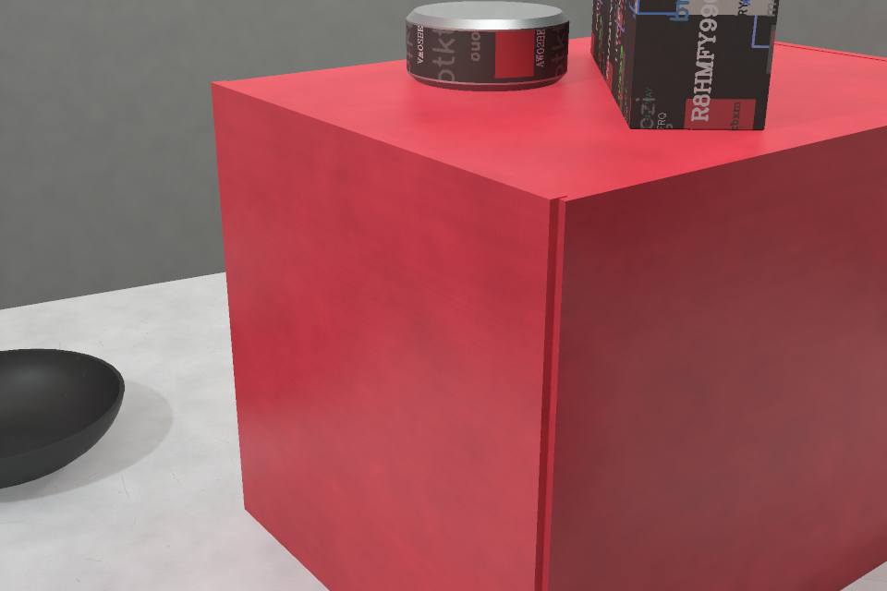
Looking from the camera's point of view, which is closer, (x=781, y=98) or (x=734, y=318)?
(x=734, y=318)

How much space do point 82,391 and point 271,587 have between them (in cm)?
25.1

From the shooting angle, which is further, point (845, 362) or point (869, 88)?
point (869, 88)

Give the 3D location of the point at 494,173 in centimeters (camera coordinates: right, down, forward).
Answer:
(1.9, -4.5, 39.5)

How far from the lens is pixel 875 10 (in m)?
3.673

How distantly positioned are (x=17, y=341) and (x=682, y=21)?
644 mm

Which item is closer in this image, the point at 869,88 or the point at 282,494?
the point at 869,88

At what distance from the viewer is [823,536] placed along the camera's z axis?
0.551 metres

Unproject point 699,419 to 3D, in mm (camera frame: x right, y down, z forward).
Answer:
(108, 52, 452)

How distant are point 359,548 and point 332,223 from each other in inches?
6.61

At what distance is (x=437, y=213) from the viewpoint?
0.420 metres

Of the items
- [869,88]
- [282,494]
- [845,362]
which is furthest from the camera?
[282,494]

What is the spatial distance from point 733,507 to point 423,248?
0.621 feet

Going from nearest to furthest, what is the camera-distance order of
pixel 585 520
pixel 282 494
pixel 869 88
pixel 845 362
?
pixel 585 520, pixel 845 362, pixel 869 88, pixel 282 494

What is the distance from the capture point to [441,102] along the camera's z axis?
51.5cm

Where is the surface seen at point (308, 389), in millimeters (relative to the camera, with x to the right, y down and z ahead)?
(-69, 48, 547)

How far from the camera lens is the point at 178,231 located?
320.4 centimetres

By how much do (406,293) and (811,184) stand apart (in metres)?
0.175

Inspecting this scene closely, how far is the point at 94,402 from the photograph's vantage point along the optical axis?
0.743 metres

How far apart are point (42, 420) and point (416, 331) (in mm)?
405

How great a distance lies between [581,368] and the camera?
0.396m

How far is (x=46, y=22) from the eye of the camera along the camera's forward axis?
2889 mm

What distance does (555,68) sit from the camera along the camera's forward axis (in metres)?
0.547
